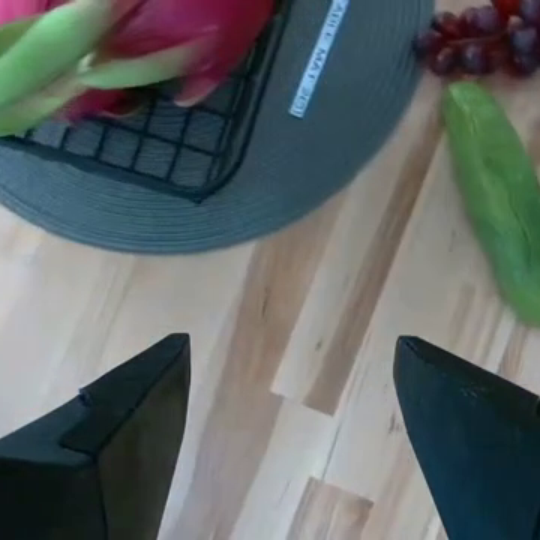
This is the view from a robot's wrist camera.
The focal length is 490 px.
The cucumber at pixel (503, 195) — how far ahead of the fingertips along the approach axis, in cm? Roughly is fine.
19 centimetres
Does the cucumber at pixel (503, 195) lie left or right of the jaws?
right
